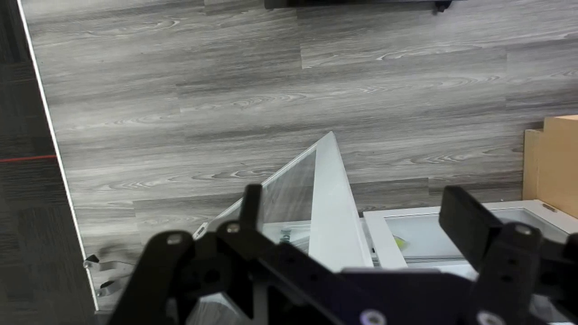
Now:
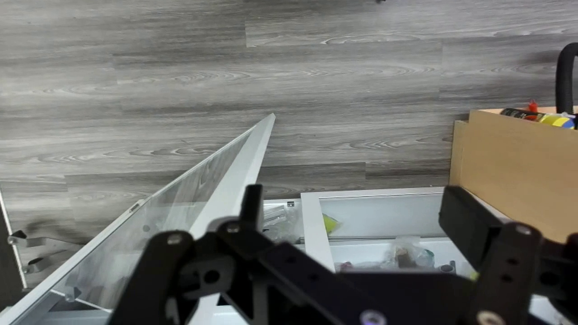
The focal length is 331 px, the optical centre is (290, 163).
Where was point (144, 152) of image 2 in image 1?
[206, 176]
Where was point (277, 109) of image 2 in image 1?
[333, 128]
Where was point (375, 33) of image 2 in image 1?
[433, 45]
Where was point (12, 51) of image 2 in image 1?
[88, 88]
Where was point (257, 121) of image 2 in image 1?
[315, 141]
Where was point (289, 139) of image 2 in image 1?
[347, 157]
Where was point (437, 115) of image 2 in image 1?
[505, 125]
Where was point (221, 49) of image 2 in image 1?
[277, 72]
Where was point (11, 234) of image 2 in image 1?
[86, 258]
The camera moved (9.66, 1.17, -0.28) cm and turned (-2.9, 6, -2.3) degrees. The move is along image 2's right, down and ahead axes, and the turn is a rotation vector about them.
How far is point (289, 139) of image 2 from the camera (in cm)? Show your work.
In image 1: (347, 157)
Lens distortion: small
Corrected for the turn = (347, 157) rotated by (2.9, -6, 2.3) degrees = (312, 142)
Shift in x = 312 - 289 = 23 px
Pixels from centre = 312 - 290 = 22 px
Depth = (focal length * move right - pixels from centre * move ahead) / shift = (331 * 9.66 - 22 * (-0.28)) / 23 = (3197.46 - (-6.16)) / 23 = 3203.62 / 23 = 139.3 cm
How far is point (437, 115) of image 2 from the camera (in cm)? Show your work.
In image 1: (505, 125)
Lens distortion: small
Corrected for the turn = (505, 125) rotated by (2.9, -6, 2.3) degrees = (461, 118)
Shift in x = 461 - 437 = 24 px
Pixels from centre = 461 - 290 = 171 px
Depth = (focal length * move right - pixels from centre * move ahead) / shift = (331 * 9.66 - 171 * (-0.28)) / 24 = (3197.46 - (-47.88)) / 24 = 3245.34 / 24 = 135.2 cm
